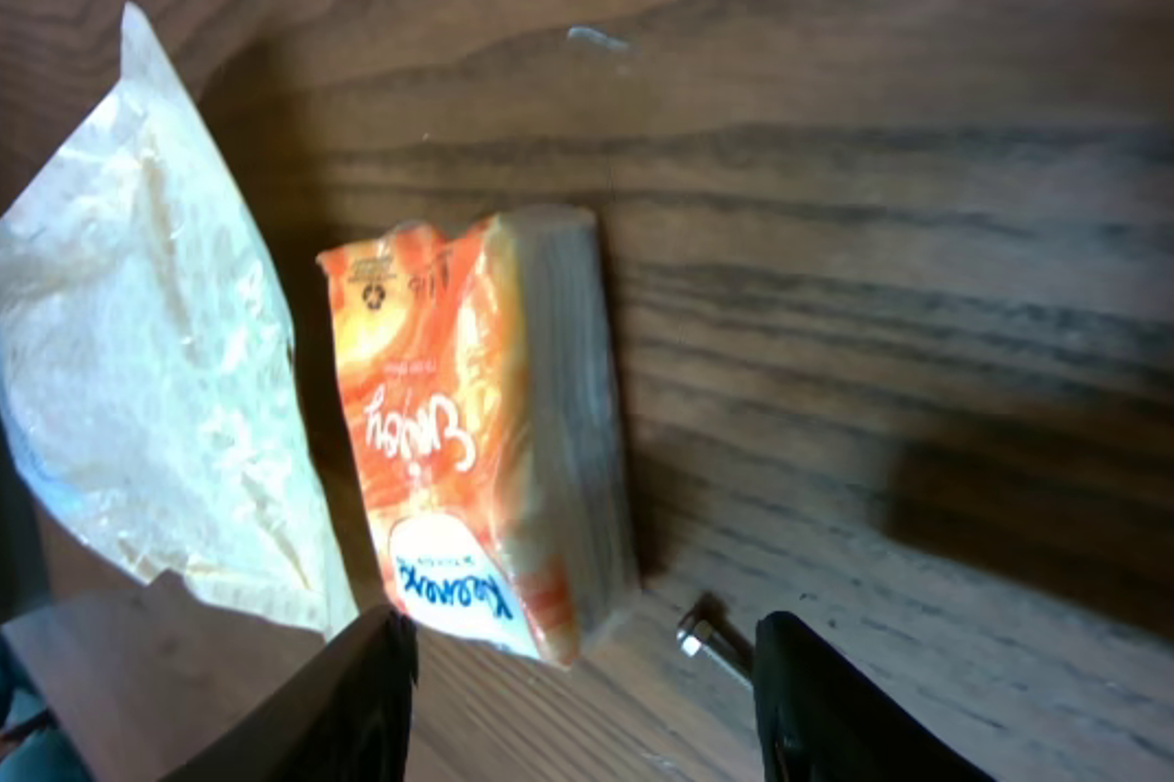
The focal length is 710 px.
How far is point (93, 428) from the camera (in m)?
0.220
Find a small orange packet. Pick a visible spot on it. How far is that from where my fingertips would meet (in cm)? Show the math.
Where the fingertips would meet: at (599, 646), depth ≈ 9.5 cm
Small orange packet: at (472, 340), depth ≈ 10.9 cm
Forward = object depth - fingertip depth = 10.9 - 9.5 = 1.4 cm
Right of the fingertips ≈ -2.0 cm
Down from the fingertips ≈ -4.2 cm
Straight-line distance = √(forward² + right² + down²) = √(1.4² + (-2.0)² + (-4.2)²) = 4.9 cm
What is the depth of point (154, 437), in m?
0.199
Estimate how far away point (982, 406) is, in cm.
9.4
